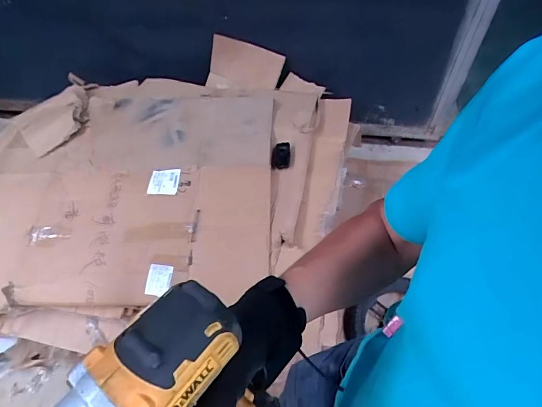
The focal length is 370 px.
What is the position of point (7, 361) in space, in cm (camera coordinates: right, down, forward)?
(-94.0, 56.6, 133.2)

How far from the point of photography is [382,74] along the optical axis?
1555 millimetres

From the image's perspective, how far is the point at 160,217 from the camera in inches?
47.08

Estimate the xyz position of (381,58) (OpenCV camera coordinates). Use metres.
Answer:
(0.433, -0.571, 1.465)

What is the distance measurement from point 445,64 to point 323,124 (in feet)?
2.127

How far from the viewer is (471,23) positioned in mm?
1372

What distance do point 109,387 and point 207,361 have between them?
5.2 cm

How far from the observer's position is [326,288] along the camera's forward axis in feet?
1.222

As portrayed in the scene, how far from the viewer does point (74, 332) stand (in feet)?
3.829

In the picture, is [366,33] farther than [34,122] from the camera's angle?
No

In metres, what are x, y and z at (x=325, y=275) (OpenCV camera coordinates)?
(0.054, 0.072, 0.373)

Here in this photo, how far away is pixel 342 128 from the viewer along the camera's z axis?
4.857 feet

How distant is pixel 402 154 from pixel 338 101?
1.628 feet

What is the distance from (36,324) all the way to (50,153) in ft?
2.035

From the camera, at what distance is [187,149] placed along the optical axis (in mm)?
1370

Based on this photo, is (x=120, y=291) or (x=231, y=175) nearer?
(x=120, y=291)

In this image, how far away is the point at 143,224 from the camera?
118.7 centimetres

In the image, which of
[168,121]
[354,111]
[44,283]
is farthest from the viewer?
[354,111]

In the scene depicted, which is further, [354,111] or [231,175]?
[354,111]

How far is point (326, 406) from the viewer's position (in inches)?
21.37

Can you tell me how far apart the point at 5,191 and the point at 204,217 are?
728mm

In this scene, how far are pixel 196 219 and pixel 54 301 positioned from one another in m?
0.484

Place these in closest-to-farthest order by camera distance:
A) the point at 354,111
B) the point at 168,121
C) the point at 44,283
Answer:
the point at 44,283 → the point at 168,121 → the point at 354,111
